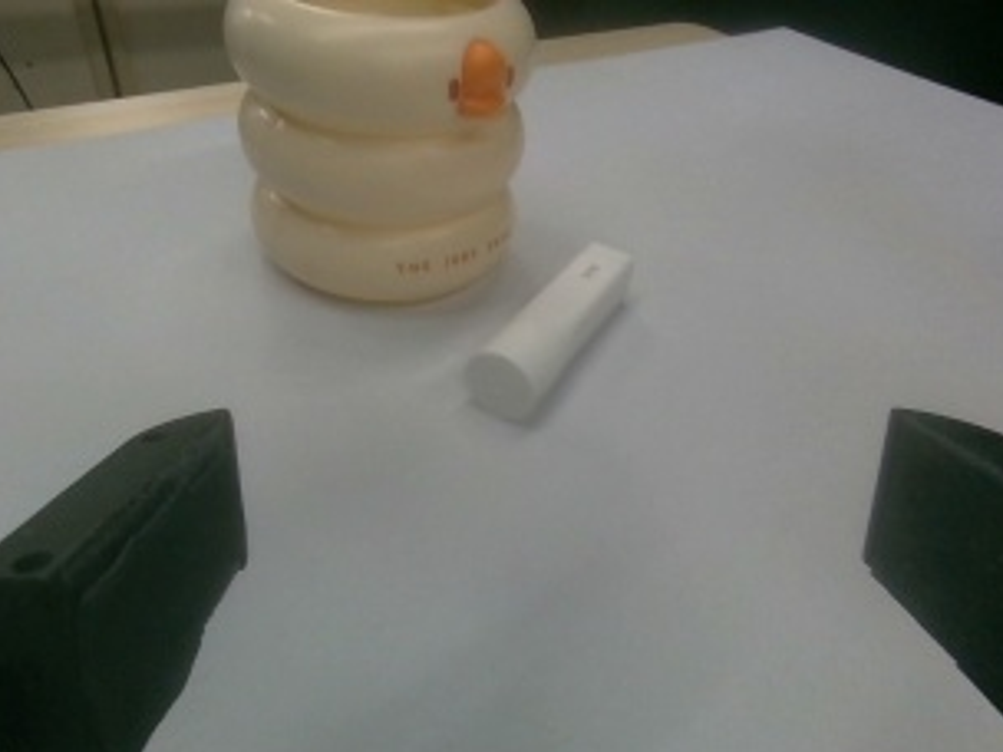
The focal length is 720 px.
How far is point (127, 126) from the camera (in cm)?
40.9
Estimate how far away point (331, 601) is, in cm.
17.9
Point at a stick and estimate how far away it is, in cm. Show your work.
Pixel: (552, 331)
Opposite edges: (523, 306), (577, 351)
Span in pixels = sqrt((577 - 523)^2 + (351 - 306)^2) = 70 px
True span: about 2.3 cm
Depth = focal length * true span / span in pixels = 720 * 2.3 / 70 = 23.7 cm
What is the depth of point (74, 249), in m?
0.278
